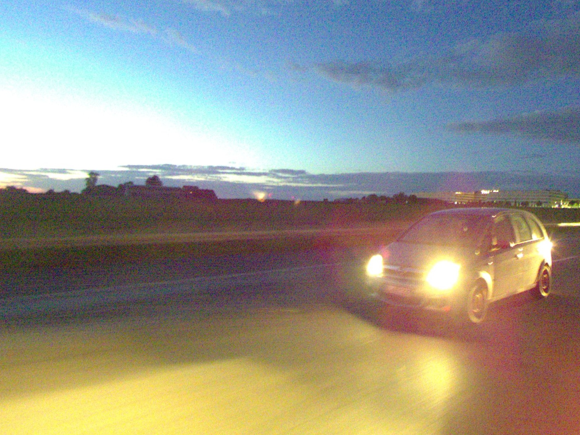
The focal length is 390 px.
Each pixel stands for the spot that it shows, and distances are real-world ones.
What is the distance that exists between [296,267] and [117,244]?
5.70 metres

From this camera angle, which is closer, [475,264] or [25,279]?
[475,264]

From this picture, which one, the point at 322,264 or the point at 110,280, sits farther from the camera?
the point at 322,264

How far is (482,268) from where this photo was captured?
5.25 meters

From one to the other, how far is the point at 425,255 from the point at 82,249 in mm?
10000

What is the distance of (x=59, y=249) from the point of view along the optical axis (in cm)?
1134

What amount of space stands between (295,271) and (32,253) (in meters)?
7.18

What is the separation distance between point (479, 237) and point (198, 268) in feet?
24.0

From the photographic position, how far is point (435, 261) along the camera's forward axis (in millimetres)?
5441

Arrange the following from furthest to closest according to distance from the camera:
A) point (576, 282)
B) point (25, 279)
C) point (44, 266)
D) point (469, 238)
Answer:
point (44, 266), point (25, 279), point (576, 282), point (469, 238)

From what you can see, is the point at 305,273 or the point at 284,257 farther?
the point at 284,257

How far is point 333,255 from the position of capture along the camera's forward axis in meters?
14.0

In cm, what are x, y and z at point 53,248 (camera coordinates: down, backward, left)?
(82, -1119, 658)

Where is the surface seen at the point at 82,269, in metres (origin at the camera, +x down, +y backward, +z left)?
(1.31, -10.38, 5.36)

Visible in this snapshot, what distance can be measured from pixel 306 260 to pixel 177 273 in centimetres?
421

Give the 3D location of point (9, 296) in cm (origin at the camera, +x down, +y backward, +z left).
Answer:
(135, -720, 499)

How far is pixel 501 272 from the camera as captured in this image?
5.56 metres

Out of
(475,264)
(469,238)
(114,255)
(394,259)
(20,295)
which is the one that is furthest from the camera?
(114,255)

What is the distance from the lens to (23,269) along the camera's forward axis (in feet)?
34.5

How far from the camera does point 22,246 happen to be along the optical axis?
425 inches

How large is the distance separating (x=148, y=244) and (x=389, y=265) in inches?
360

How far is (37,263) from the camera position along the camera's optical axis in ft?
35.5

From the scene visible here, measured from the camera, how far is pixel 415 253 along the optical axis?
5847 millimetres
